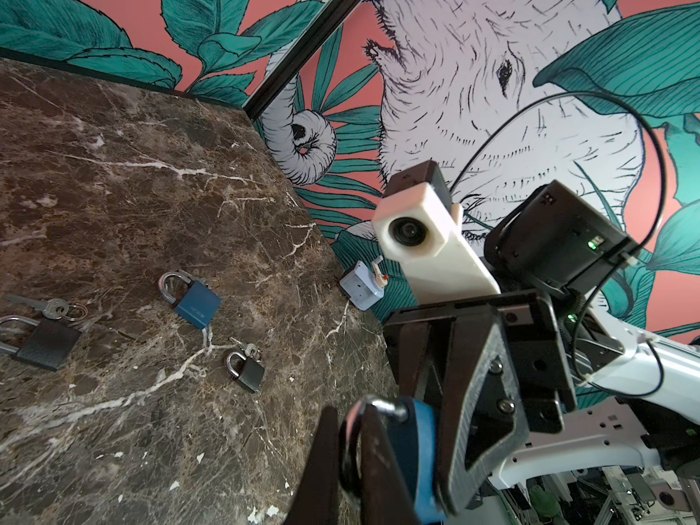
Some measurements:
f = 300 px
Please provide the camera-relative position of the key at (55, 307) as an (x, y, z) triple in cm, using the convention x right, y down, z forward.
[-25.2, 4.4, 25.4]
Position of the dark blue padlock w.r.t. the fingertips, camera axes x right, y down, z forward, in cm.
[-17.5, 0.8, 25.0]
